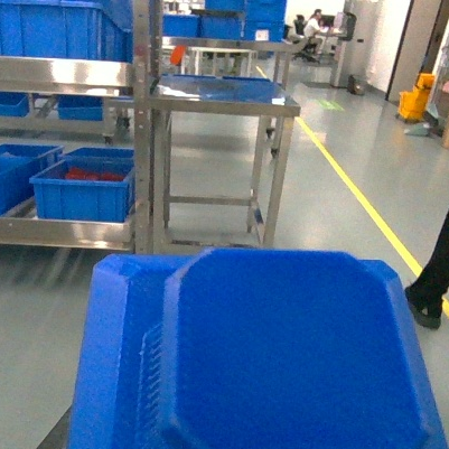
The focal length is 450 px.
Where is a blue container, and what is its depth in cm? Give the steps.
Pixel: (63, 198)
Edge pixels: (33, 186), (132, 191)
Apparent span = √((132 − 33)² + (191 − 186)²) = 99 px
Actual span ≈ 35.7 cm
Distance from the camera = focal length × actual span / apparent span = 450 × 35.7 / 99 = 162.3 cm
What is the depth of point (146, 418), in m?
0.067
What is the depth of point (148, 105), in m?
1.568
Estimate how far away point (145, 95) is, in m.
1.548
